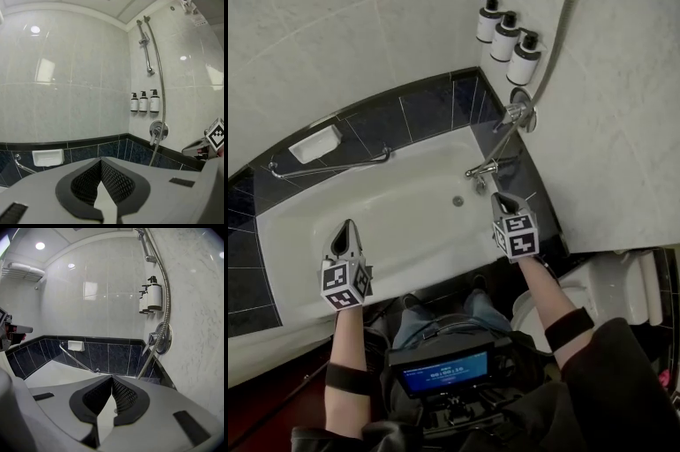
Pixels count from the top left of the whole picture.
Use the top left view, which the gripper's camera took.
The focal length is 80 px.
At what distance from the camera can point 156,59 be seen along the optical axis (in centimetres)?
54.6

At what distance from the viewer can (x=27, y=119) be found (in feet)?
1.085

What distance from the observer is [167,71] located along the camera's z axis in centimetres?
48.9

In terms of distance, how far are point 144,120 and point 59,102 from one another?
668 millimetres

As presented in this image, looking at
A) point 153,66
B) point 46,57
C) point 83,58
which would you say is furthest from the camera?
point 153,66

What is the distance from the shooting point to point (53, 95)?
424mm

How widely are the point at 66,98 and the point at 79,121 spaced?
0.607 feet

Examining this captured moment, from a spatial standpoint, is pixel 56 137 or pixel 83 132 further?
pixel 83 132

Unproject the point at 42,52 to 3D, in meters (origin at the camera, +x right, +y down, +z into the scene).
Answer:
(-0.453, -0.423, 0.349)

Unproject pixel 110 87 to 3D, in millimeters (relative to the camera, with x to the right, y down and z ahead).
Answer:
(-11, -212, 658)

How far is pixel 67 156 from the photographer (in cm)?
48.5

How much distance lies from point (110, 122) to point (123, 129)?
0.179 metres

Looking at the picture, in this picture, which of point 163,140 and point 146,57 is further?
point 146,57

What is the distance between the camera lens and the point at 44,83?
1.272ft

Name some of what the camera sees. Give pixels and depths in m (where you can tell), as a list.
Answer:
- slide rail (143, 42)
- shower hose (161, 79): 0.523 m
- wall valve (159, 130): 0.512 m

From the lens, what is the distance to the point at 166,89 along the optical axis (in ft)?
1.665

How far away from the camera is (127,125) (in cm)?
79.3

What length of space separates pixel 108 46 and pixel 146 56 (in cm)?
35.2
